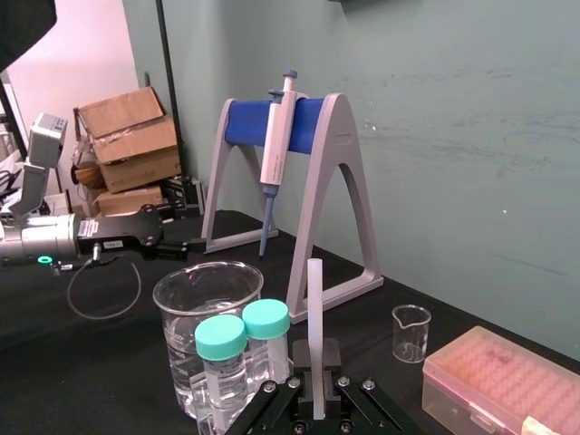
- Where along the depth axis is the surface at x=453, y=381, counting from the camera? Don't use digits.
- Twenty-eight centimetres
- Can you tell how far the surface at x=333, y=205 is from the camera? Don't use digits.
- One hundred one centimetres
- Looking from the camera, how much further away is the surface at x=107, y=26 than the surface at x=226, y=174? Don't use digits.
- Fifty-eight centimetres
